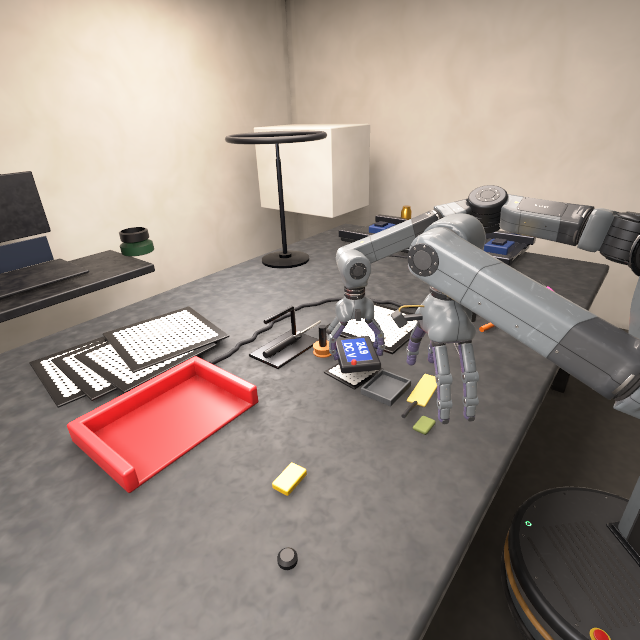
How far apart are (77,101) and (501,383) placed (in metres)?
2.919

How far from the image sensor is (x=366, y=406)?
3.853 feet

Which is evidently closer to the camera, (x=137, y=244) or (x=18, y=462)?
(x=18, y=462)

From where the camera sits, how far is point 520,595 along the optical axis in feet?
4.102

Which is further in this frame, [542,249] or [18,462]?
[542,249]

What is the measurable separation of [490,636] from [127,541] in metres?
1.167

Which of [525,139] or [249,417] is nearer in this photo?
[249,417]

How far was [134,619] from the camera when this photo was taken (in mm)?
703

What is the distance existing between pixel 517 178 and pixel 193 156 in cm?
247.0

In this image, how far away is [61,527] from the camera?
864mm

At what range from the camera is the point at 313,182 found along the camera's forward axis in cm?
309.0

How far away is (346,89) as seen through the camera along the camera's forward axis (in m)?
3.621

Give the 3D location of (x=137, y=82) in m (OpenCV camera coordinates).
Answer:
(-1.246, -1.621, 2.886)

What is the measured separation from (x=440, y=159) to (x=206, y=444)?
3.045 metres

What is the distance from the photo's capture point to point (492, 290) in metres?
0.544

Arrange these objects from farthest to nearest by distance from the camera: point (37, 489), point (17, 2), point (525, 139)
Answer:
point (525, 139) > point (17, 2) > point (37, 489)

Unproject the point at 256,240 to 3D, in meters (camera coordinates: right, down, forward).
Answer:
(-0.621, -0.778, 4.136)

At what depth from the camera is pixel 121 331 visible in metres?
1.558

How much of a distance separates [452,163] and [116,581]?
3.361 metres

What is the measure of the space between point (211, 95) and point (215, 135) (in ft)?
0.953

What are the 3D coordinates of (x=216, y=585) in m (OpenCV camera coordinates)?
(-0.183, 0.470, 0.748)

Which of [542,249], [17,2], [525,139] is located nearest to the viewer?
[17,2]

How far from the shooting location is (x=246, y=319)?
5.516ft
